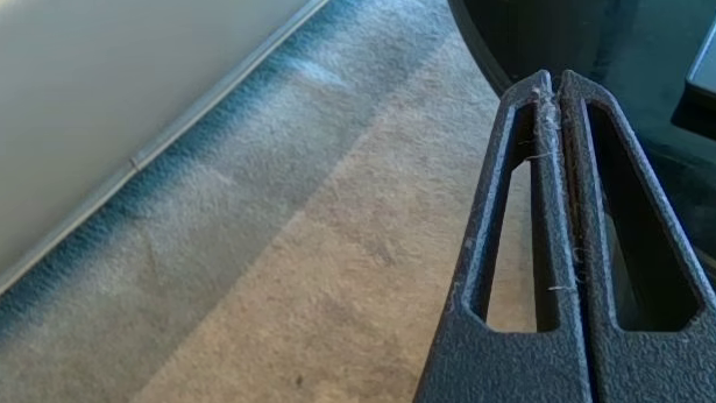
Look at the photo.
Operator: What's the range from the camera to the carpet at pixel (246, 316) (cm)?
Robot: 93.0 centimeters
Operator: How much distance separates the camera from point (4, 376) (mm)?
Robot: 915 millimeters
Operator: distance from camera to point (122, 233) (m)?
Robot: 1.022 meters
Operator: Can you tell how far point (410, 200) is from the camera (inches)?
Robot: 39.9 inches
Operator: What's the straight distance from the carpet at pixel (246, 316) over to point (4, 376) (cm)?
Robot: 25.6 centimeters
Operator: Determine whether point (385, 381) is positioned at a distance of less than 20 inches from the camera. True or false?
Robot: false
